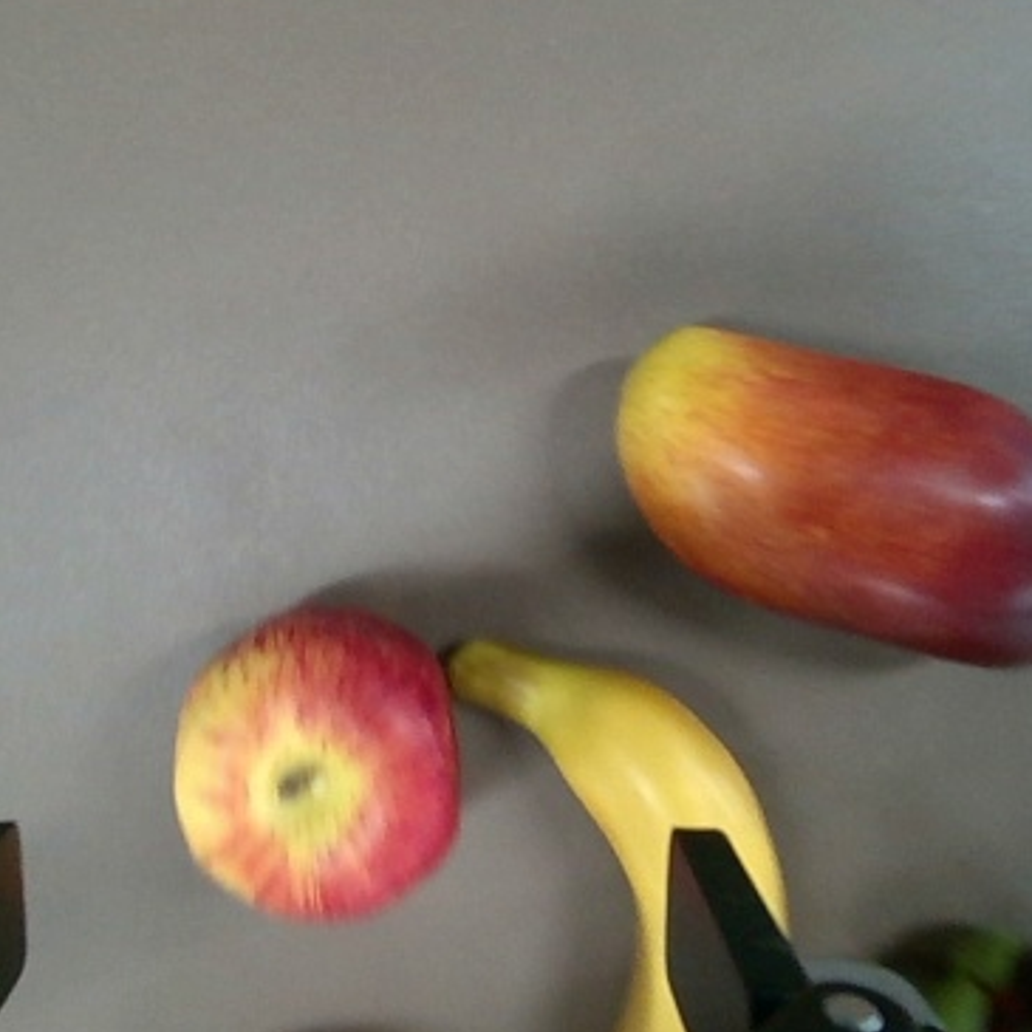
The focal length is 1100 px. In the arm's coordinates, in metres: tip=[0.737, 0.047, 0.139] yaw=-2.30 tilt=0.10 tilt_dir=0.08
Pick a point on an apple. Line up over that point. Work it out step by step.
Apple: pixel (320, 759)
Spot straight below the gripper: (392, 746)
Error right in the image: about -0.015 m
Error up in the image: about -0.003 m
Image right, in the arm's axes = (cos(yaw), sin(yaw)) = (cos(-2.30), sin(-2.30)) = (-0.666, -0.746)
Image up, in the arm's axes = (-sin(yaw), cos(yaw)) = (0.746, -0.666)
Move = error right * image right + error up * image up = -0.015 * (-0.666, -0.746) + (-0.003) * (0.746, -0.666) = (0.008, 0.013) m
Target = tip + move = (0.737, 0.047) + (0.008, 0.013) = (0.745, 0.060) m
Length of the move = sqrt(0.008^2 + 0.013^2) = 0.015 m
Already lined up (within 0.02 m)? 0.015 < 0.02, so yes
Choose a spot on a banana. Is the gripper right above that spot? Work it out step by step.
Banana: pixel (651, 773)
Spot straight below the gripper: (392, 746)
Error right in the image: about 0.061 m
Error up in the image: about -0.015 m
Image right, in the arm's axes = (cos(yaw), sin(yaw)) = (cos(-2.30), sin(-2.30)) = (-0.666, -0.746)
Image up, in the arm's axes = (-sin(yaw), cos(yaw)) = (0.746, -0.666)
Move = error right * image right + error up * image up = 0.061 * (-0.666, -0.746) + (-0.015) * (0.746, -0.666) = (-0.052, -0.036) m
Target = tip + move = (0.737, 0.047) + (-0.052, -0.036) = (0.685, 0.011) m
Length of the move = sqrt((-0.052)^2 + (-0.036)^2) = 0.063 m
Lined up (within 0.02 m)? 0.063 >= 0.02, so no
